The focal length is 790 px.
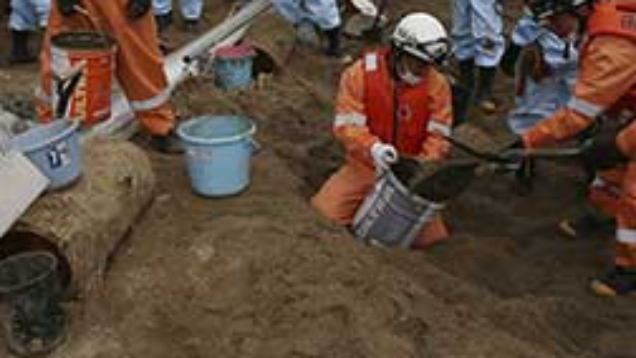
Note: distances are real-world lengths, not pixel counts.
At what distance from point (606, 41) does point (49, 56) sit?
116 inches

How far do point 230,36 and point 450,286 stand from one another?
148 inches

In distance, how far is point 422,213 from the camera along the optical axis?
167 inches

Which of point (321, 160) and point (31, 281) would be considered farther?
point (321, 160)

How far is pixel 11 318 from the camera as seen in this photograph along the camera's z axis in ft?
9.50

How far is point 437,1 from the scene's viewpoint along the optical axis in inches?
409

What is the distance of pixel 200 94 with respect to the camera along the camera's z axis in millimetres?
5876

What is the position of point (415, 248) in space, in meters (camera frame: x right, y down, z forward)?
(0.53, 0.38, 4.56)

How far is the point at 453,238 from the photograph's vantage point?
4.83 m

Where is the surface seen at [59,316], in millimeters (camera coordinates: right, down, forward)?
(-994, 520, 3007)

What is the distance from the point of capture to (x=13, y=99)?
17.7ft

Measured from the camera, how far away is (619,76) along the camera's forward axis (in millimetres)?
4072

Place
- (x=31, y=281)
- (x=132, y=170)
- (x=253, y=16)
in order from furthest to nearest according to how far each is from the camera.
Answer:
(x=253, y=16) → (x=132, y=170) → (x=31, y=281)

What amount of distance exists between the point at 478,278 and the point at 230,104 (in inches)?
93.1

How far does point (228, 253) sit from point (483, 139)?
11.0 feet

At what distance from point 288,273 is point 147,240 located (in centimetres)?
73

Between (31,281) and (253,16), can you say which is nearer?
(31,281)

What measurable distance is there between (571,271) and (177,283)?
7.79 ft

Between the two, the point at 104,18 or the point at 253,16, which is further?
the point at 253,16

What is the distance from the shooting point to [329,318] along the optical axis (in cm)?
327

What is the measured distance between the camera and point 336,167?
5451 millimetres

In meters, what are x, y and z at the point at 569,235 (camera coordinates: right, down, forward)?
(1.52, 0.33, 5.05)

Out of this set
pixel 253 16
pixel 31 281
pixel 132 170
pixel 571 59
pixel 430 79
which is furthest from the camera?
pixel 253 16
